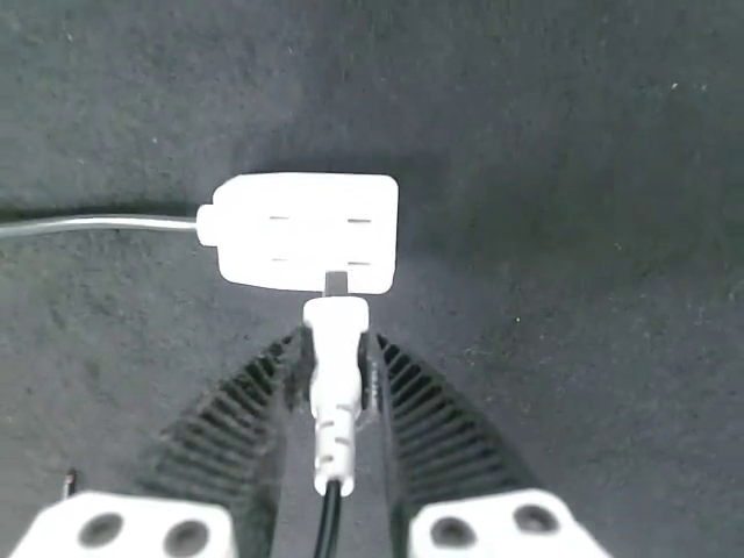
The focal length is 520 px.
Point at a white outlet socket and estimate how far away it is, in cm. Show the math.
Pixel: (305, 228)
Edges: (196, 227), (396, 235)
Apparent span = √((396 - 196)² + (235 - 227)²) = 200 px
True span ≈ 5.7 cm
Depth = focal length · true span / apparent span = 520 · 5.7 / 200 = 14.8 cm
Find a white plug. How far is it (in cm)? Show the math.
Pixel: (338, 372)
Edges: (336, 297), (336, 479)
Apparent span = 479 - 297 = 182 px
True span ≈ 4.2 cm
Depth = focal length · true span / apparent span = 520 · 4.2 / 182 = 12.0 cm
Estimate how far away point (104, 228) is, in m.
0.158
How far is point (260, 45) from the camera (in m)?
0.137
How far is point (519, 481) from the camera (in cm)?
8.5
